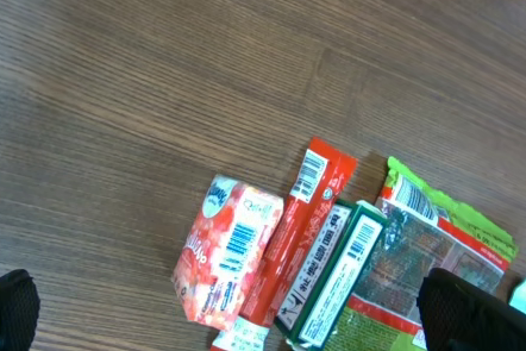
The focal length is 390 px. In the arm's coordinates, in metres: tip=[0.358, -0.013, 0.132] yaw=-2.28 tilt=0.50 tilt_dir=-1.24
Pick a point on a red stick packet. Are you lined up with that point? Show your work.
Red stick packet: pixel (329, 165)
Spot straight below the gripper: (165, 202)
Offset right in the picture ~ 0.105 m
Offset up in the picture ~ 0.022 m
Picture right, in the arm's axes = (cos(yaw), sin(yaw)) = (cos(-2.28), sin(-2.28)) = (-0.651, -0.759)
Picture up, in the arm's axes = (-sin(yaw), cos(yaw)) = (0.759, -0.651)
Move = offset right * picture right + offset up * picture up = 0.105 * (-0.651, -0.759) + 0.022 * (0.759, -0.651) = (-0.052, -0.094) m
Target = tip + move = (0.358, -0.013) + (-0.052, -0.094) = (0.306, -0.107) m
Distance to move = sqrt((-0.052)**2 + (-0.094)**2) = 0.107 m
Lined up (within 0.02 m)? 0.107 >= 0.02, so no
